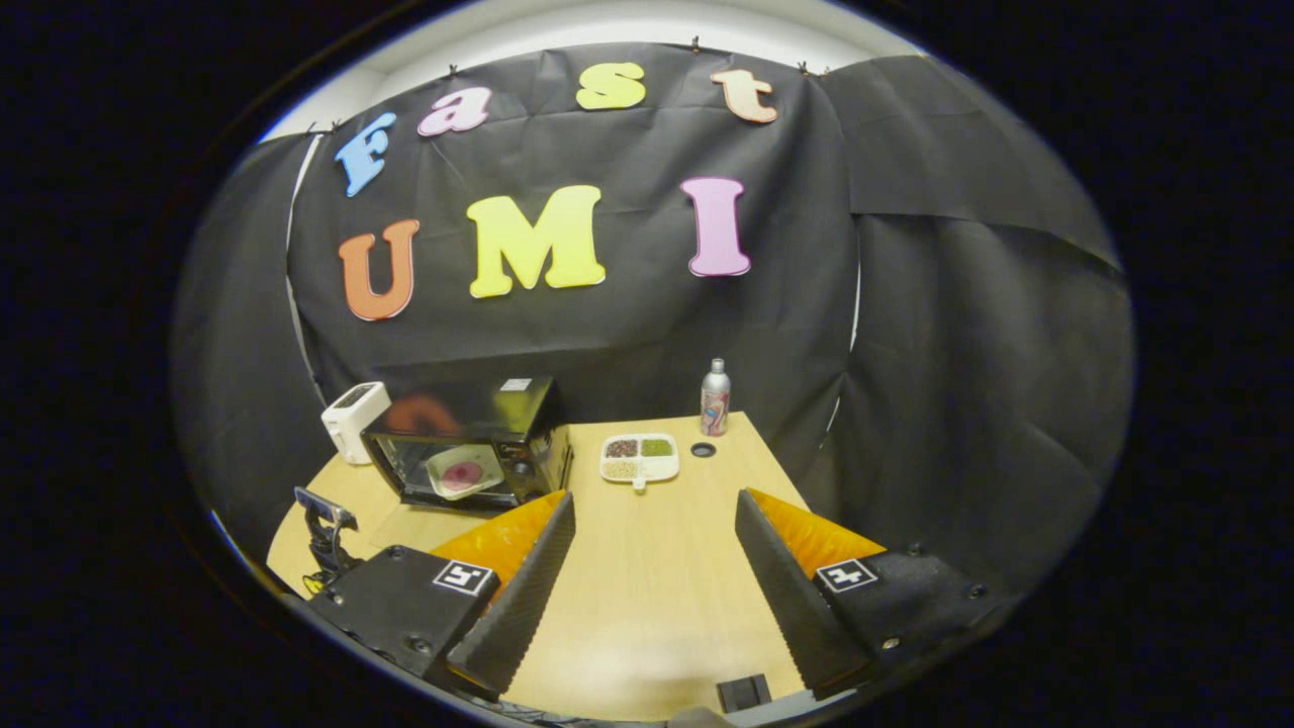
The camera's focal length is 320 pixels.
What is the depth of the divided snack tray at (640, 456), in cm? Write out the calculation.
Physical size ≈ 15.4 cm
Opposite edges: (601, 462), (678, 462)
Apparent size = 678 - 601 = 77 px
Distance from the camera = focal length · physical size / apparent size = 320 · 15.4 / 77 = 64.0 cm
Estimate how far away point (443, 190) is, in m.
0.585
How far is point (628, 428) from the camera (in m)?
0.761
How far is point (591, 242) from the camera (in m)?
0.734
